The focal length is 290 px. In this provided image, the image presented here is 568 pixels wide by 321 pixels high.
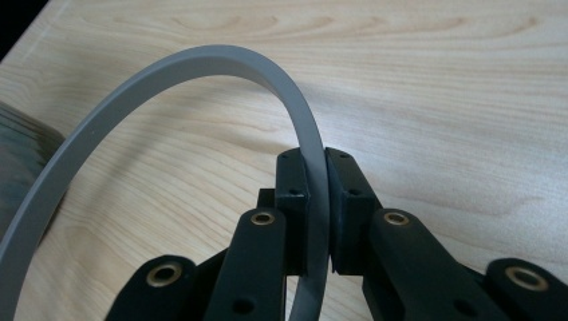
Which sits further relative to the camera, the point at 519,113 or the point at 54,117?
the point at 54,117

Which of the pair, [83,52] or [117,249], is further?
[83,52]

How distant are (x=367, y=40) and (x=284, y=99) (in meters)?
0.108

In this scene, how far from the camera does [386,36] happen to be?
7.30 inches

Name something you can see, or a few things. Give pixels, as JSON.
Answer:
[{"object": "grey ring", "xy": [202, 68]}]

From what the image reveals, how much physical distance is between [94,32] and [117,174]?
0.254 meters

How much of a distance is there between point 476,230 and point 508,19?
11.8cm

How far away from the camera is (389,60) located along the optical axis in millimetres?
177

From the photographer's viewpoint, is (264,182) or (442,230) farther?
(264,182)

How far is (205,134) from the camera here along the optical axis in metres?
0.217

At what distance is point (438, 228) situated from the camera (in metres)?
0.131

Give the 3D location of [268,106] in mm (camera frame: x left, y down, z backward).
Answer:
(10, -37, -203)

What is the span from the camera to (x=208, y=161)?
0.673ft

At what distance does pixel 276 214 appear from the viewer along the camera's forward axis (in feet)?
0.239

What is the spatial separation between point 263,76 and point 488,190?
11.3cm

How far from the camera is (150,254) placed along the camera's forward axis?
19.2 centimetres

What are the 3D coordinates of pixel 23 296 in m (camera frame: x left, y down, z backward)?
(0.204, 0.107, -0.228)

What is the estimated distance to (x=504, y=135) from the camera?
13.5cm
